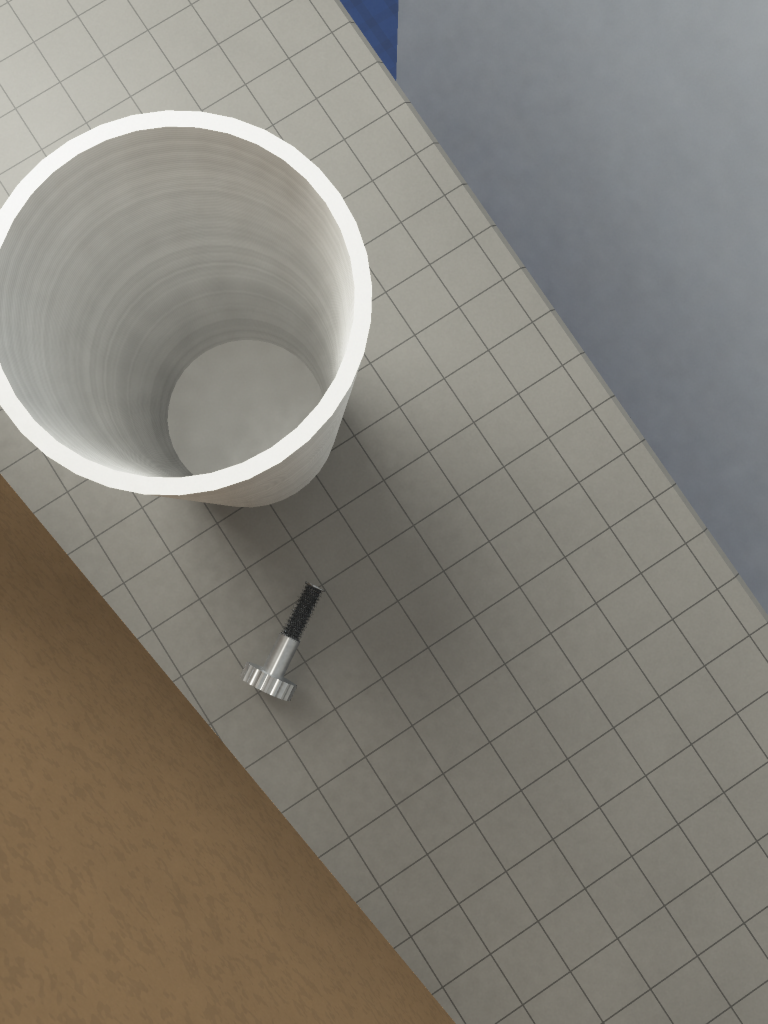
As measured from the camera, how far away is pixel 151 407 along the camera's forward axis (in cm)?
24.4

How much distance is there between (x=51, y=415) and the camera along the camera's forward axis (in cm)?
17.4

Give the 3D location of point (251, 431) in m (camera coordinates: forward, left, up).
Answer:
(0.256, 0.035, 0.022)

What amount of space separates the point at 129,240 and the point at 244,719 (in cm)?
12.4

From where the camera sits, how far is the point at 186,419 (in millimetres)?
257

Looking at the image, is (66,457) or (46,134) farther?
(46,134)

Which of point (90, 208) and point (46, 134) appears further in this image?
point (46, 134)

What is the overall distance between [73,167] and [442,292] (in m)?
0.119

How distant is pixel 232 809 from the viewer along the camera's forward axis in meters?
0.210

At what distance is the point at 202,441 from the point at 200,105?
98 mm

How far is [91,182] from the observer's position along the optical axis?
0.177 meters

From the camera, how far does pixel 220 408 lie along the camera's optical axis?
257 mm

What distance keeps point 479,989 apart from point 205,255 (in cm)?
19.2

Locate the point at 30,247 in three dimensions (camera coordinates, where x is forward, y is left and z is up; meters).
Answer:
(0.175, 0.064, 0.048)

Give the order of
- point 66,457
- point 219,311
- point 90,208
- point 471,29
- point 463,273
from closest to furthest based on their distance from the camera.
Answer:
point 66,457 → point 90,208 → point 219,311 → point 463,273 → point 471,29

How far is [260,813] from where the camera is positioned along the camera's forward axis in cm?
22.9

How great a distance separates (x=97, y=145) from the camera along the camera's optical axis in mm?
169

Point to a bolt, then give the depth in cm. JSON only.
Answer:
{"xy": [283, 650], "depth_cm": 24.3}
